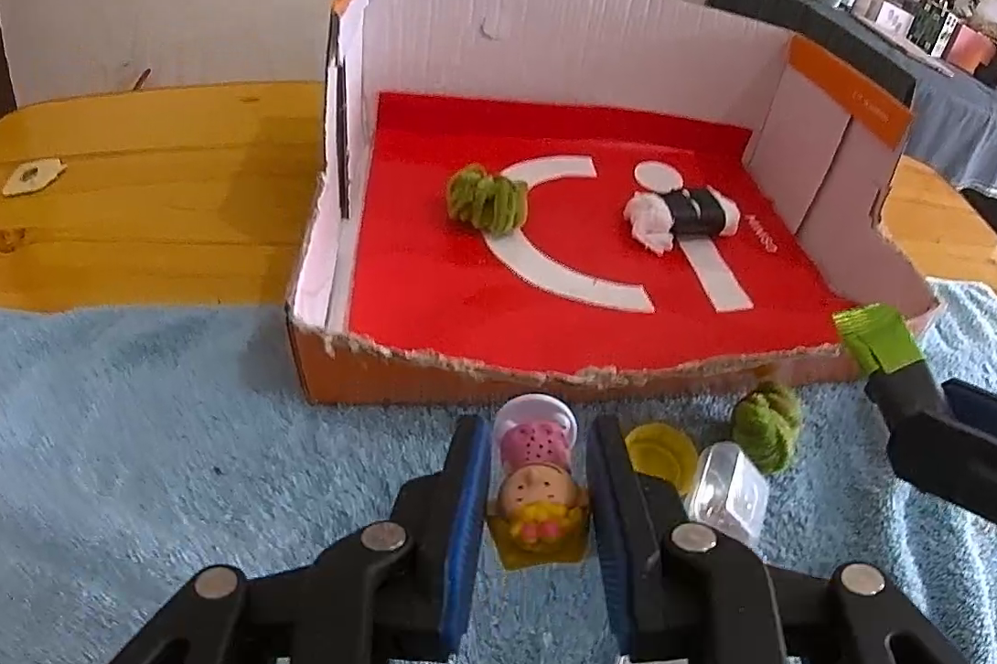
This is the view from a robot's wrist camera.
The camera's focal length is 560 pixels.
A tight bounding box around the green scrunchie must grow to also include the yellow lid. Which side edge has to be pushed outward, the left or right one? right
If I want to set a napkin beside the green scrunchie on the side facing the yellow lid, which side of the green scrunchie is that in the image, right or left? right
